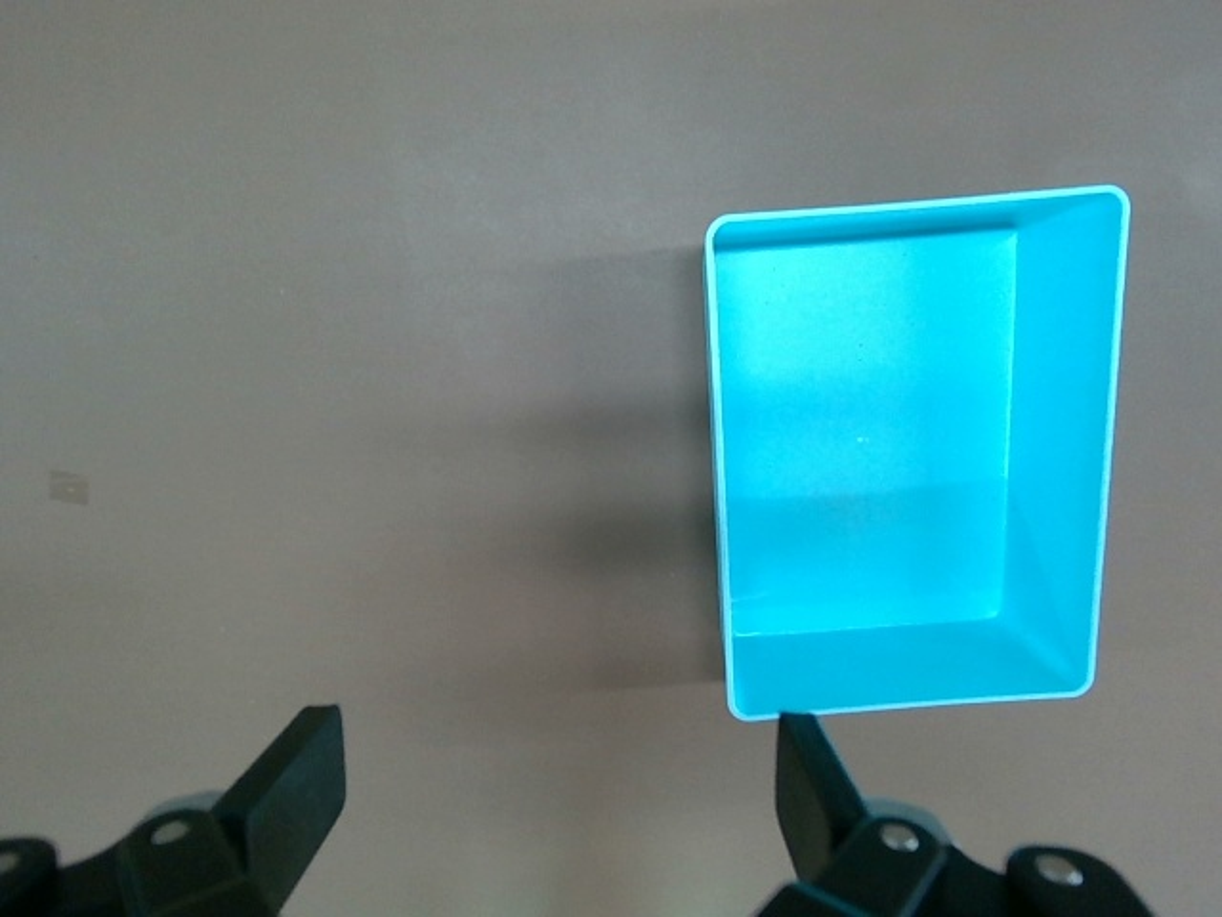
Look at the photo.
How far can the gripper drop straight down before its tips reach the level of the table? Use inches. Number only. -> 15.3
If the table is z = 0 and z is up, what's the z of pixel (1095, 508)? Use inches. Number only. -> 3.8
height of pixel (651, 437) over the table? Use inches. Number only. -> 0.0
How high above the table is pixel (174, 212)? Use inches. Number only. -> 0.0
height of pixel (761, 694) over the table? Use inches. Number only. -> 3.0
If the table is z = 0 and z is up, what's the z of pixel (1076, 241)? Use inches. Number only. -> 2.6
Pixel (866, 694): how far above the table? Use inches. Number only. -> 3.4
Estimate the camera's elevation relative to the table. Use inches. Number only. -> 21.1
